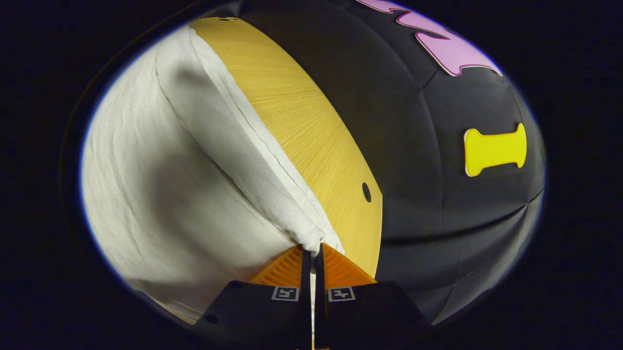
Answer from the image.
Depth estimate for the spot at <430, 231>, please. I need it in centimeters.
It's 41.6 cm away.
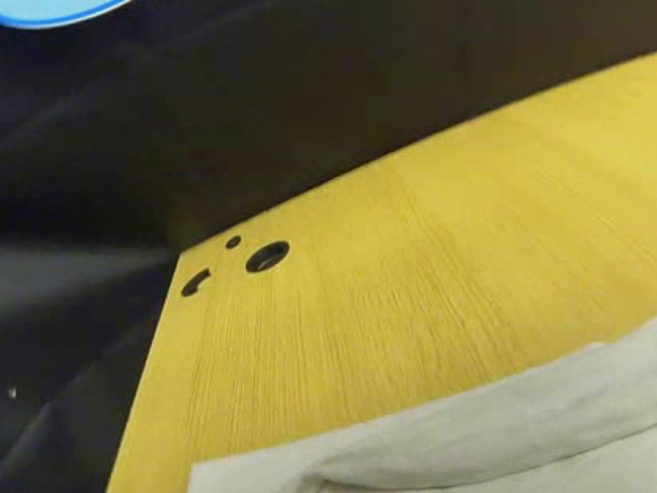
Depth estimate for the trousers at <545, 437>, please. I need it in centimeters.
It's 20.5 cm away.
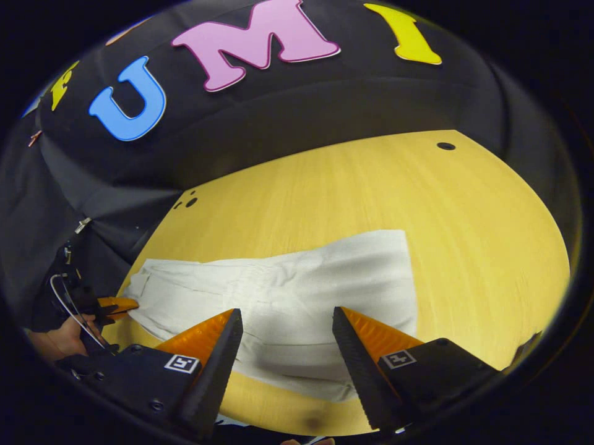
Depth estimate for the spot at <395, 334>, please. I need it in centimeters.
It's 9.2 cm away.
